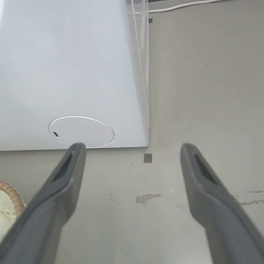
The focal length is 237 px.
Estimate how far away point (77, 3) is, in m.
0.21
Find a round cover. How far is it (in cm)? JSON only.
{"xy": [81, 132], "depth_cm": 40.9}
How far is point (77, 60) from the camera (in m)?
0.27
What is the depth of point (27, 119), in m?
0.38
